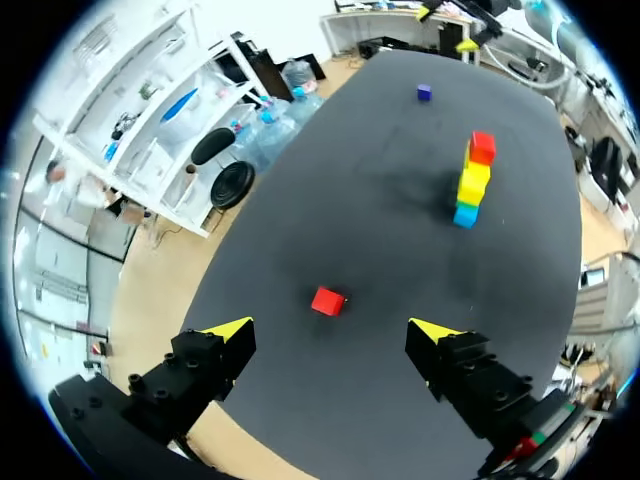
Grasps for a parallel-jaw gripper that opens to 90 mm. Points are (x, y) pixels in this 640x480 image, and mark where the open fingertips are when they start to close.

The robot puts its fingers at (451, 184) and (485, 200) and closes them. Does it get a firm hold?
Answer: Yes

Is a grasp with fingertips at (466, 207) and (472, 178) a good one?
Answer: No

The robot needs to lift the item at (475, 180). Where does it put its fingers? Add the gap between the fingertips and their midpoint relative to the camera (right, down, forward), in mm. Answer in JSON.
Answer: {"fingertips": [[460, 161], [496, 176]], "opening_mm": 53, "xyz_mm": [187, -95, 203]}

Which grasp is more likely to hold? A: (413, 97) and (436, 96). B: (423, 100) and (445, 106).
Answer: A

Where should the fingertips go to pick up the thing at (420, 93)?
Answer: [[414, 93], [435, 98]]

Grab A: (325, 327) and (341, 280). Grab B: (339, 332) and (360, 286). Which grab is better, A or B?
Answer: A

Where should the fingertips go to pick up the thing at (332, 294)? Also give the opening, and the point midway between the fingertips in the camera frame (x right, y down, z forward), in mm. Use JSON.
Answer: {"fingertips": [[314, 295], [348, 309]], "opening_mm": 53, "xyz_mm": [2, 81, 286]}

